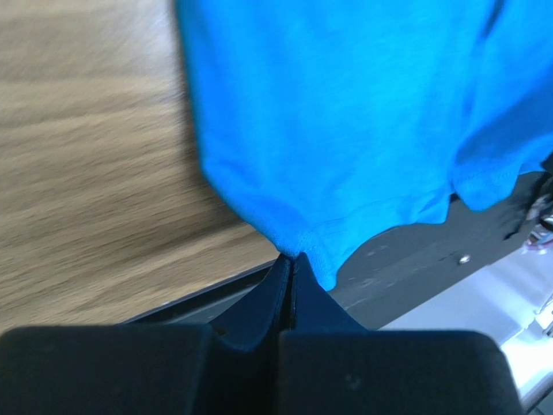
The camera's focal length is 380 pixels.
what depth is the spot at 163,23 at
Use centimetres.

10.7

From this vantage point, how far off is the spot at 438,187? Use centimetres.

21.9

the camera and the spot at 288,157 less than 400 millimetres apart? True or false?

True

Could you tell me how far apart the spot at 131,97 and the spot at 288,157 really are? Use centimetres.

6.3

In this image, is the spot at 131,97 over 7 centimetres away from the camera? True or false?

True

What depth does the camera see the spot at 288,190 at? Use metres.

0.161

